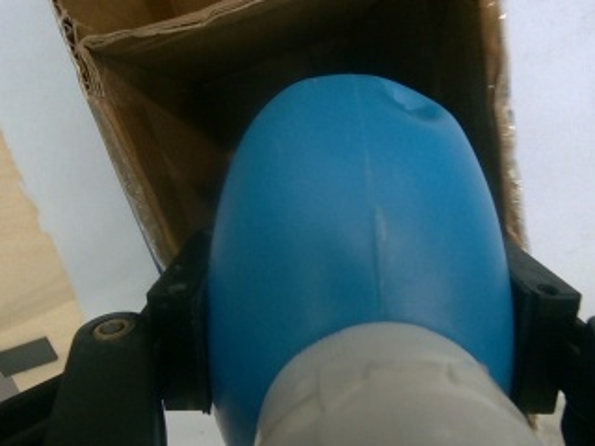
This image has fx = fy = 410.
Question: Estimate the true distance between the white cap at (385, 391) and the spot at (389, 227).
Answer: approx 29mm

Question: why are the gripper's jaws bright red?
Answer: they're not, they're black

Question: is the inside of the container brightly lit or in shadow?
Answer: mostly in shadow

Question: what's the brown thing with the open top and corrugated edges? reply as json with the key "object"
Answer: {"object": "cardboard box"}

